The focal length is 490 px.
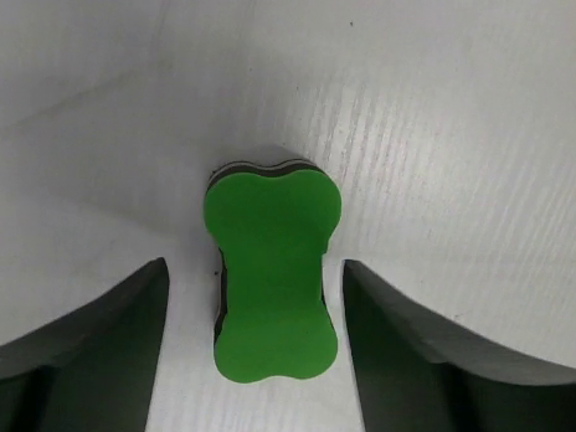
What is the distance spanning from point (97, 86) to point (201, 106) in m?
0.031

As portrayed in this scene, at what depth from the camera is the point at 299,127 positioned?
15.3cm

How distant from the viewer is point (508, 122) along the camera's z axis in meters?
0.163

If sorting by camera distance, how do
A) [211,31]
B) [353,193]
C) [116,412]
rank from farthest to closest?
[353,193], [211,31], [116,412]

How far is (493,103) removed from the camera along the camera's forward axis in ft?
0.525

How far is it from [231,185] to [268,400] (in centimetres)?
9.0

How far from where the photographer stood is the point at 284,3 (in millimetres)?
142

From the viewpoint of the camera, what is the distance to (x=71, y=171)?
147 millimetres

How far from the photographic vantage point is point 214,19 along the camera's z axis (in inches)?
5.52

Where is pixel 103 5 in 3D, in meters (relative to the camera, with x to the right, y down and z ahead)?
(-0.053, -0.060, 0.135)

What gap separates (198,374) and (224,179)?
0.259 feet

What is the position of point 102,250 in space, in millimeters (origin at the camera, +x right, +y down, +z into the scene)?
(-61, 11, 156)

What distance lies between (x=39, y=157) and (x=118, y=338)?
0.254 feet

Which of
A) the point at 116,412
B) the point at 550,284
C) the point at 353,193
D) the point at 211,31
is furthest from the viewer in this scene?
the point at 550,284

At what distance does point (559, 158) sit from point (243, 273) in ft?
0.373

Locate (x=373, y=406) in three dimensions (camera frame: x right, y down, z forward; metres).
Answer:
(0.019, 0.044, 0.113)

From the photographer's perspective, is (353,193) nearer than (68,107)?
No

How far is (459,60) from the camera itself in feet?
0.506

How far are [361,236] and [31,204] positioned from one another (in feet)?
0.355

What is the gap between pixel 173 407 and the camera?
17.8 centimetres

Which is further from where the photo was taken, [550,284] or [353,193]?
[550,284]

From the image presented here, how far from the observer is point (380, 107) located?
15.5 centimetres
